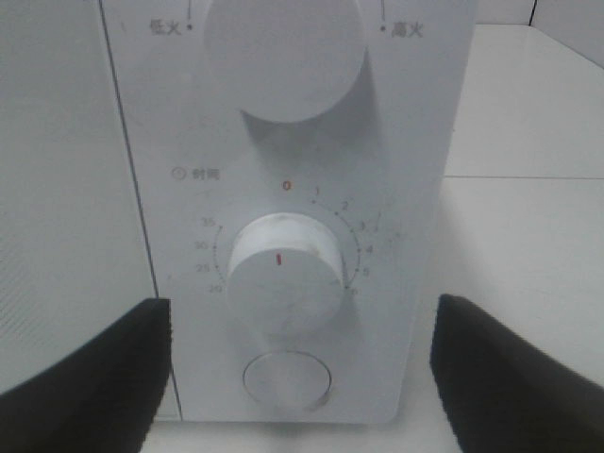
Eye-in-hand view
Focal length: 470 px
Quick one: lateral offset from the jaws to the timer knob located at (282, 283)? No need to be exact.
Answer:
left: 6 mm
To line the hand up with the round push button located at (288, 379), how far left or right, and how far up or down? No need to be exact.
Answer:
left: 5 mm / down: 63 mm
